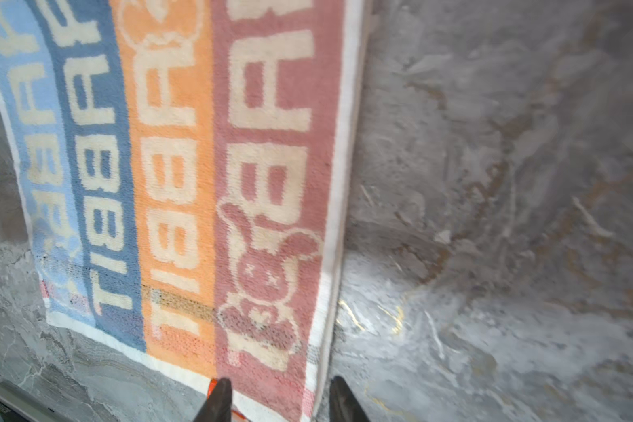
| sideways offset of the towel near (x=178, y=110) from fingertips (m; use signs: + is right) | -0.052 |
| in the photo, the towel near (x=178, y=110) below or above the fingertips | above |
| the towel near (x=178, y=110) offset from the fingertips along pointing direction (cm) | 9.4 |
